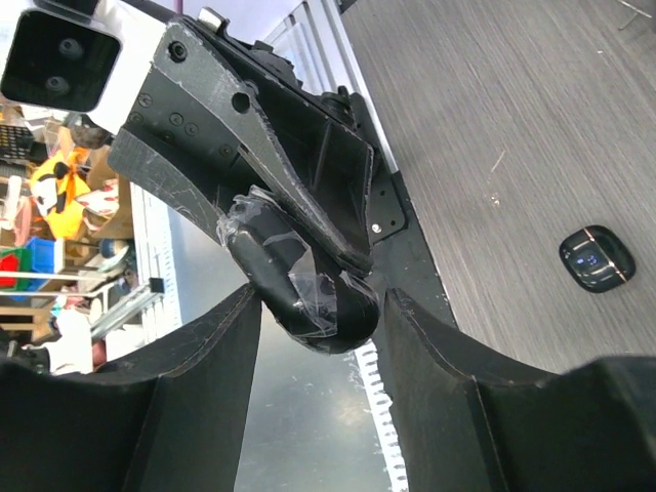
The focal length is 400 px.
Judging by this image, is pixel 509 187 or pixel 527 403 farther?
pixel 509 187

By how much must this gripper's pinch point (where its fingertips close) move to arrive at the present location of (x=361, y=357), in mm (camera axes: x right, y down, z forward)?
(40, 111, 314)

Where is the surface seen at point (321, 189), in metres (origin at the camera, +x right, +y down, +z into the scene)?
(-0.003, -0.022, 0.155)

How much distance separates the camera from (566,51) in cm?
37.4

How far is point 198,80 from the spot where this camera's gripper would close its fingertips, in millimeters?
96

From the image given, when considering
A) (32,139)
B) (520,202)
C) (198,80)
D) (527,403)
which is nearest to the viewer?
(527,403)

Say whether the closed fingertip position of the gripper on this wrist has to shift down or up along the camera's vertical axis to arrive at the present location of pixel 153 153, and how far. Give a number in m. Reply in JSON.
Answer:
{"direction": "up", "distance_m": 0.058}

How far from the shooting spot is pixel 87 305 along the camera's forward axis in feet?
9.002

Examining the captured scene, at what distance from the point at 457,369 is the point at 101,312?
2987mm

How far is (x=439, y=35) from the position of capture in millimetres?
460

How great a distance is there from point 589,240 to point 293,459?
1.372ft

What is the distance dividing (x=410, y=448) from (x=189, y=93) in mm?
147

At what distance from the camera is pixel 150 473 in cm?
6.3

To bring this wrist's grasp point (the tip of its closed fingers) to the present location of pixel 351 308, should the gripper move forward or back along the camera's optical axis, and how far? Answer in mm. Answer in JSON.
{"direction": "back", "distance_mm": 26}

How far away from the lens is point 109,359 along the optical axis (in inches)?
33.20

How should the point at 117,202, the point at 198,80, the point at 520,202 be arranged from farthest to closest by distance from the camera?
the point at 117,202
the point at 520,202
the point at 198,80

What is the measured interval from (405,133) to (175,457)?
0.452 metres

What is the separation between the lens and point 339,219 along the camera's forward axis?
0.144 m

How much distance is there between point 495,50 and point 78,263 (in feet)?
9.589

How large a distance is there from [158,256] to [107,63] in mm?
642

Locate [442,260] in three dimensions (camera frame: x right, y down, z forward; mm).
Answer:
(119, 16, 423)

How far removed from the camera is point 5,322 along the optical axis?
294.2cm

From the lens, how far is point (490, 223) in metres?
0.397

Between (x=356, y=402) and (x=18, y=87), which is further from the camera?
(x=356, y=402)

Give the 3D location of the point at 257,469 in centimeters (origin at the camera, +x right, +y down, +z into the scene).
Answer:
(-9.7, 30.4, 54.0)

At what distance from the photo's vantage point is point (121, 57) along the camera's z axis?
17.8 centimetres
